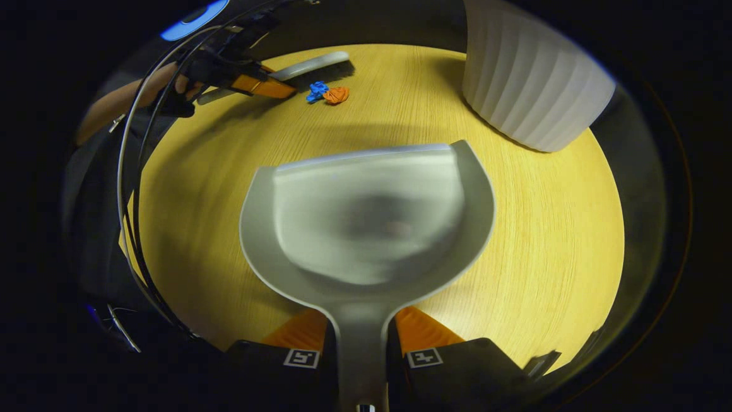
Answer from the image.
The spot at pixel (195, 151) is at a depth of 24.1 cm.
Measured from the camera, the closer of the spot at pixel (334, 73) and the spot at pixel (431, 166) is the spot at pixel (431, 166).
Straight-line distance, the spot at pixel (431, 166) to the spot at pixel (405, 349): 14.2 cm.
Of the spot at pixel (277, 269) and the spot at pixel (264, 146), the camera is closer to the spot at pixel (277, 269).
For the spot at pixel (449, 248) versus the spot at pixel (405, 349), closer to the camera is the spot at pixel (405, 349).
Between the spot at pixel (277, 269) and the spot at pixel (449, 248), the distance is 12.3 cm.
